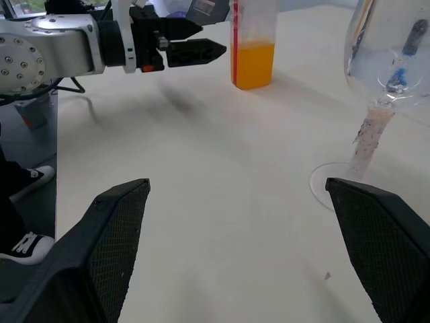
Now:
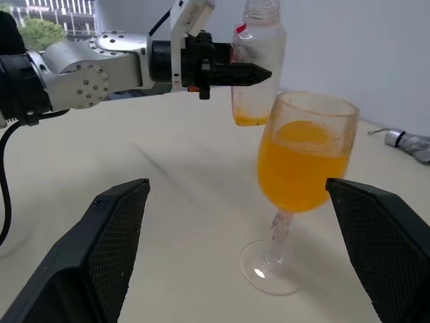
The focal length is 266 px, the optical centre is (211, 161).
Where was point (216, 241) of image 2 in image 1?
[275, 160]
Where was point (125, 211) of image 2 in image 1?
on the gripper
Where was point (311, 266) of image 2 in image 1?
[392, 188]
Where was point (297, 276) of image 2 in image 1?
hidden
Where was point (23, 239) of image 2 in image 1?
[83, 155]
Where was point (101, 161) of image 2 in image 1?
[152, 87]
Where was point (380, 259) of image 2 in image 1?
on the gripper
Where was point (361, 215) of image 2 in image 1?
on the gripper
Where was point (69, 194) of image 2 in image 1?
[122, 116]
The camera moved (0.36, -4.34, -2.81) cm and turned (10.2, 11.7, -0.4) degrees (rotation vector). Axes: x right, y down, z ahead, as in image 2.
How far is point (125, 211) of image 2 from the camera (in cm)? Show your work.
Same point in image 1: it moves with the camera, so can't triangulate
Depth ≈ 7.8 cm
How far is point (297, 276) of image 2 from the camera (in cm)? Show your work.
Same point in image 1: hidden, so can't triangulate
Depth ≈ 26.4 cm
